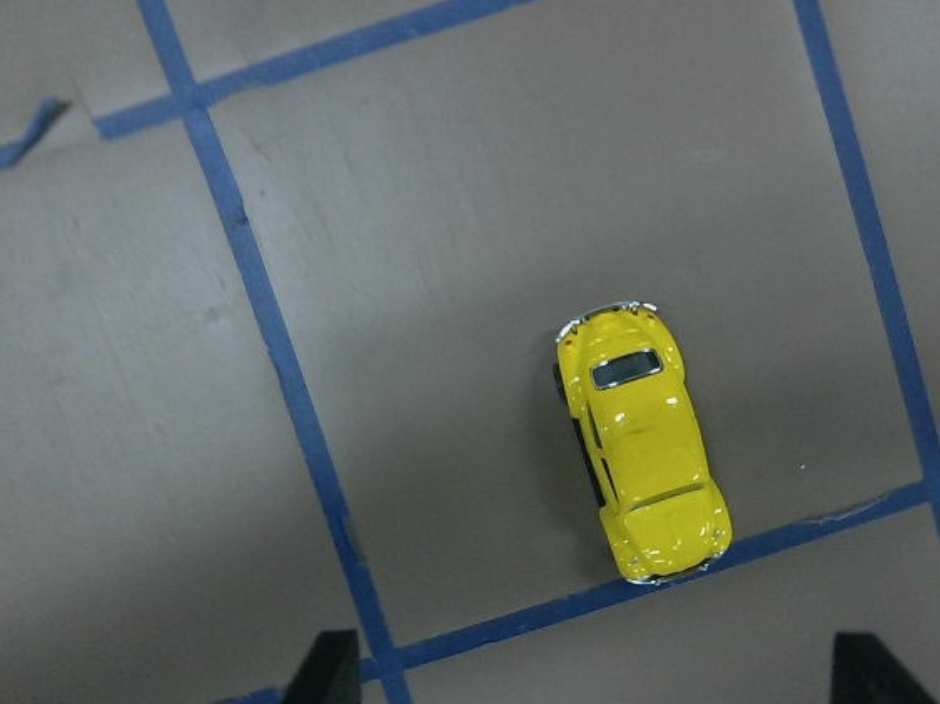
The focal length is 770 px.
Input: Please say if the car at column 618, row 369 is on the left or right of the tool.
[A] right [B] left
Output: [A] right
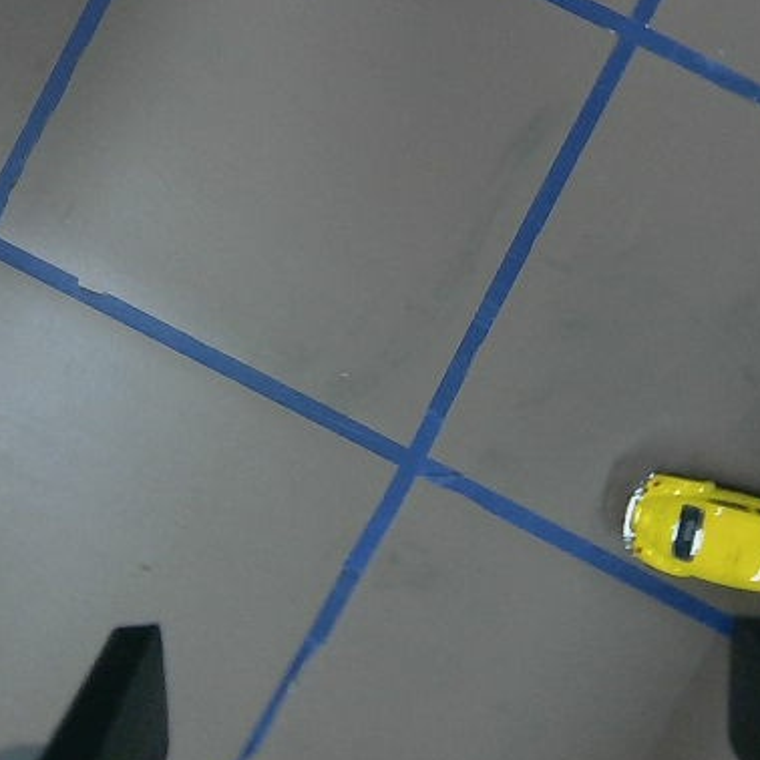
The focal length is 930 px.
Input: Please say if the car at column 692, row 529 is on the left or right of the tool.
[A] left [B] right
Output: [B] right
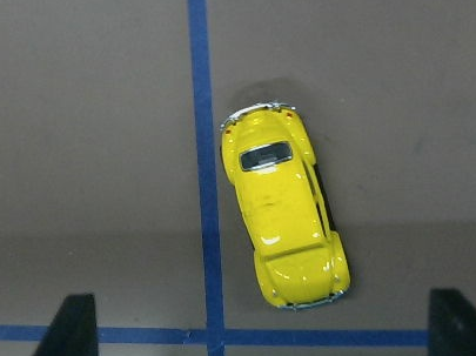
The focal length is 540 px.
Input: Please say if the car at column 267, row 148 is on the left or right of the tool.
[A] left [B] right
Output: [B] right
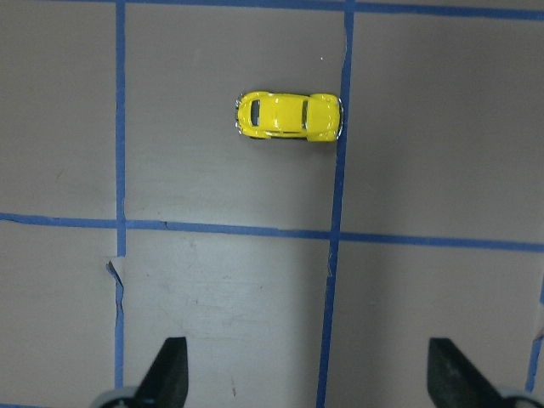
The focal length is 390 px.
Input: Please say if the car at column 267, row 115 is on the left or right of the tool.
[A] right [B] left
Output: [B] left
